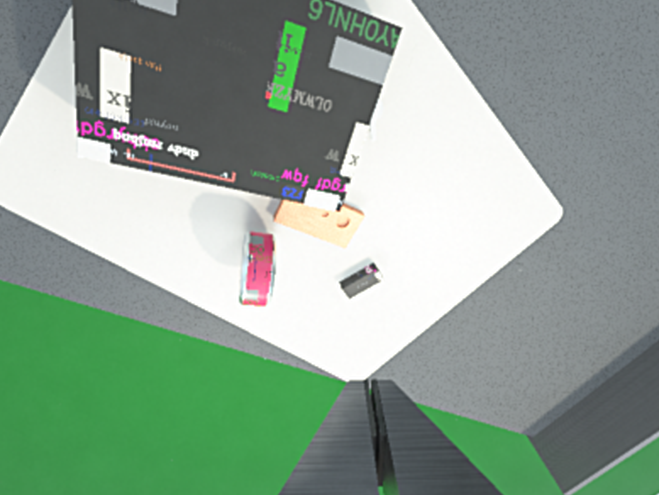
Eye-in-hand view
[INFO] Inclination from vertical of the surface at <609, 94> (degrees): 90
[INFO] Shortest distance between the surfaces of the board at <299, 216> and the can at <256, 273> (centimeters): 1.4
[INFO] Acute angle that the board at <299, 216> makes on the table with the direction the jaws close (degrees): 29
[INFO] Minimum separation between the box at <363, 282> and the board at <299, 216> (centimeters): 4.9
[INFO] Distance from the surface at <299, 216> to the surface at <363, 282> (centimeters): 13.1
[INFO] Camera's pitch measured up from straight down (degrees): 33
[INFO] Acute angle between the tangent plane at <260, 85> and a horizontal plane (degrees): 0
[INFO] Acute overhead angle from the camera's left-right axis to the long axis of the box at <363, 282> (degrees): 30
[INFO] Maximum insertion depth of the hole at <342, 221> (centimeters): 0.5
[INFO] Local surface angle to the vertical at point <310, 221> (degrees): 90
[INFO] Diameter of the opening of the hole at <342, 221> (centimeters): 1.7
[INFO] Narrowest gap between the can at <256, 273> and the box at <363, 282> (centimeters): 9.8
